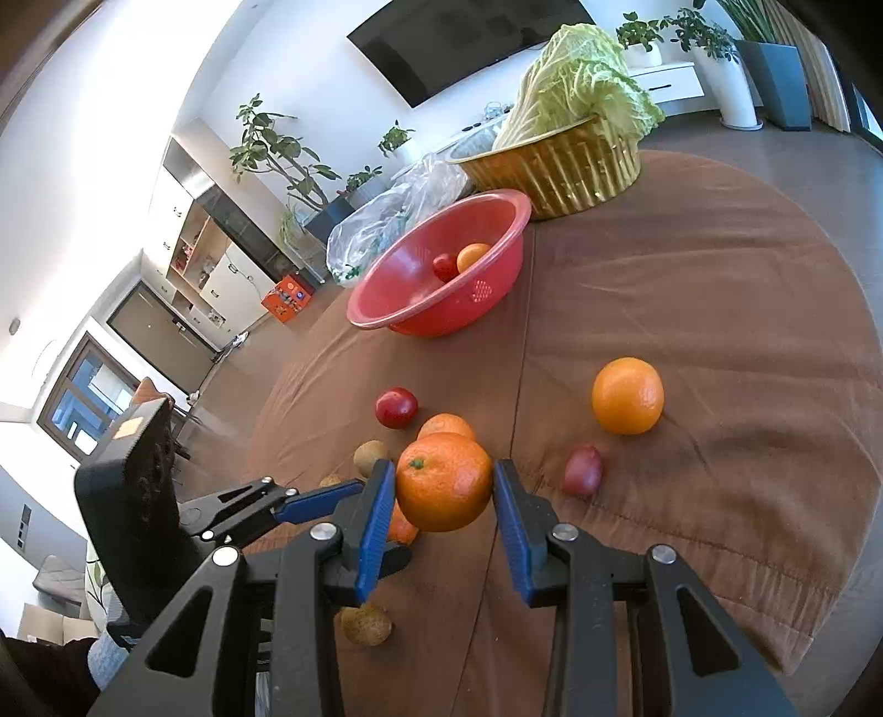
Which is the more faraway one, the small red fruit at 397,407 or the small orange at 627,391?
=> small red fruit
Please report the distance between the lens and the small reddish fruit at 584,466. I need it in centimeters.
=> 13.7
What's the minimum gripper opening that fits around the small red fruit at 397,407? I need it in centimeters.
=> 2.9
